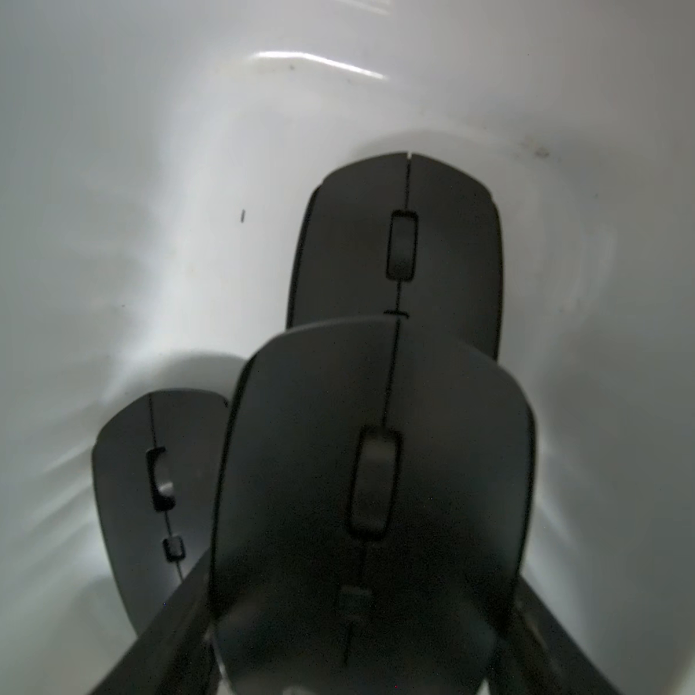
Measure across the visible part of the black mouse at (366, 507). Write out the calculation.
Physical size: about 5.4 cm
Opposite edges: (216, 500), (527, 516)
Apparent size = sqrt((527 - 216)^2 + (516 - 500)^2) = 311 px
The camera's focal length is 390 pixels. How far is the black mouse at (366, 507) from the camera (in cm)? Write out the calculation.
Depth = focal length * physical size / apparent size = 390 * 5.4 / 311 = 6.8 cm
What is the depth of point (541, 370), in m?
0.123
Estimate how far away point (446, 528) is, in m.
0.064
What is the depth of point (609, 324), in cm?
10.4
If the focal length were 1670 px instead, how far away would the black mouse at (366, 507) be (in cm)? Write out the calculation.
Depth = focal length * physical size / apparent size = 1670 * 5.4 / 311 = 29.0 cm
